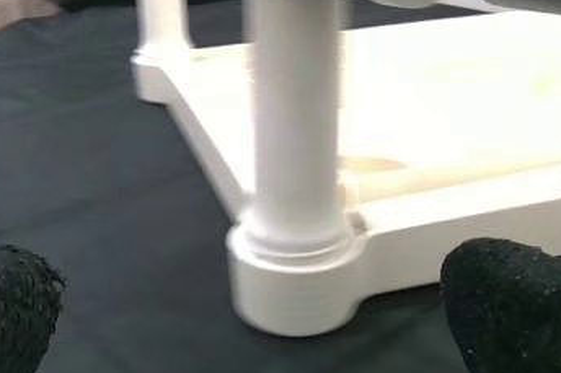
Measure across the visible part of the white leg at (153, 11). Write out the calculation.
Physical span: about 3.7 cm
Edge pixels: (137, 11), (184, 12)
Span in the image = sqrt((184 - 137)^2 + (12 - 11)^2) = 47 px
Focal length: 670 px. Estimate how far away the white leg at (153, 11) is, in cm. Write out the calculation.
Distance = focal length * physical span / span in the image = 670 * 3.7 / 47 = 52.7 cm
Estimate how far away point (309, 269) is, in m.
0.24
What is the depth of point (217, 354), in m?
0.26
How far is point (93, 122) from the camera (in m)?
0.50
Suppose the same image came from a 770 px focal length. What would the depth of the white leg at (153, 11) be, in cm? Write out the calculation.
Distance = focal length * physical span / span in the image = 770 * 3.7 / 47 = 60.6 cm
